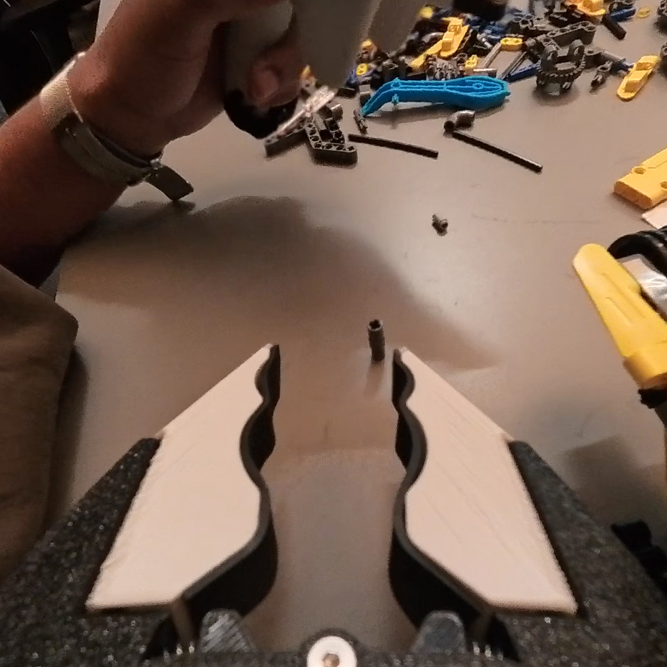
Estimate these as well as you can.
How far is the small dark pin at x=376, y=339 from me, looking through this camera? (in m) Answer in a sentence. I'd estimate 0.197 metres.
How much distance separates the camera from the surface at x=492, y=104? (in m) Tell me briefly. Looks like 0.307 metres.
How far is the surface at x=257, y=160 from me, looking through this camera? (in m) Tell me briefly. Around 0.320 metres.
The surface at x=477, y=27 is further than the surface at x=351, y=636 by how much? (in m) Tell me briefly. Around 0.227 metres, I think.
